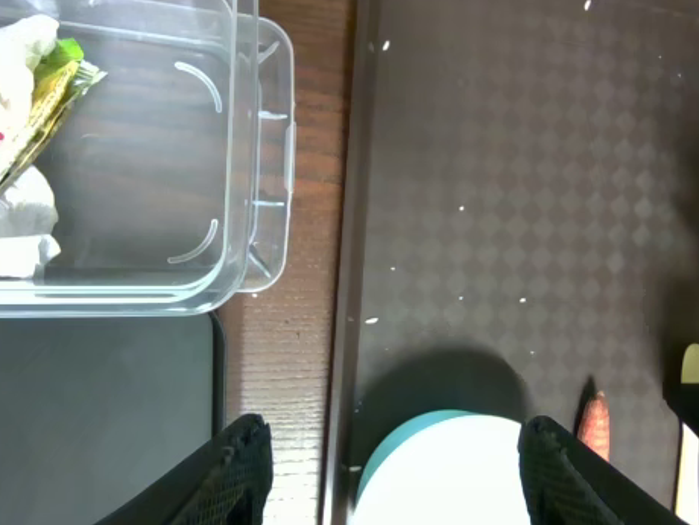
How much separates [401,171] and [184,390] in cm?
16.6

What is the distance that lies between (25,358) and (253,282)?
0.373ft

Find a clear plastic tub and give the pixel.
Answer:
[246, 174]

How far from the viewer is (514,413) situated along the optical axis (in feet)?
0.962

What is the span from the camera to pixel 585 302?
11.76 inches

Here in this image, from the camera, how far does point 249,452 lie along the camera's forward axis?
0.089 metres

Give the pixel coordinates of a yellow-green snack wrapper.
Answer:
(9, 142)

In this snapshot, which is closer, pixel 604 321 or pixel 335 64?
pixel 335 64

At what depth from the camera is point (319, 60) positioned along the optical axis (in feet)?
0.894

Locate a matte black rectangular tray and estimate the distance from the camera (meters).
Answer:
[56, 426], 0.256 meters

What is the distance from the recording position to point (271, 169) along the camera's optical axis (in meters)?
0.268

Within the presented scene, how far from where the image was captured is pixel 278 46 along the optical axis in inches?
10.49

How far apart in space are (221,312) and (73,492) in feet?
0.372

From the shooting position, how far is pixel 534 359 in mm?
294

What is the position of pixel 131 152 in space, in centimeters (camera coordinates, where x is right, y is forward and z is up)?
(-10.9, 25.8, 5.5)

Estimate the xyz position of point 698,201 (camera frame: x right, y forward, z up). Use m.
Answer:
(0.234, 0.310, 0.041)

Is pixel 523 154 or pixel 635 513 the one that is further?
pixel 523 154

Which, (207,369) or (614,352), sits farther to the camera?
(614,352)

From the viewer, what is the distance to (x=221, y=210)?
267mm

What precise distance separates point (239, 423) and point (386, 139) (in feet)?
0.711
